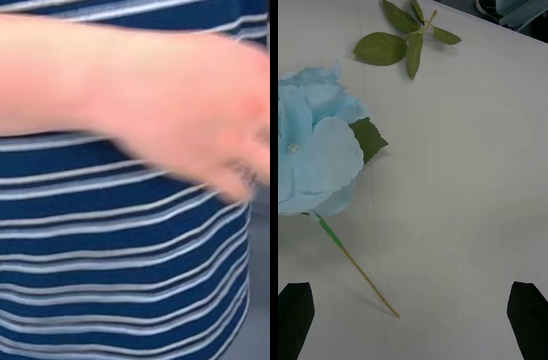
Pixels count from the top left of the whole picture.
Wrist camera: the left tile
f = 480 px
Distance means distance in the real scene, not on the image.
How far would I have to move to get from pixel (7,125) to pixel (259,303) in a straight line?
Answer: Around 54.3in.
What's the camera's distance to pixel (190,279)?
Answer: Around 16.7in.
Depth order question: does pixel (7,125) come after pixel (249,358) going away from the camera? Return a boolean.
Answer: False
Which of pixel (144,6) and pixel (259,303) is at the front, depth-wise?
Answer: Pixel (144,6).
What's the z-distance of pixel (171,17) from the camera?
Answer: Around 11.5in.
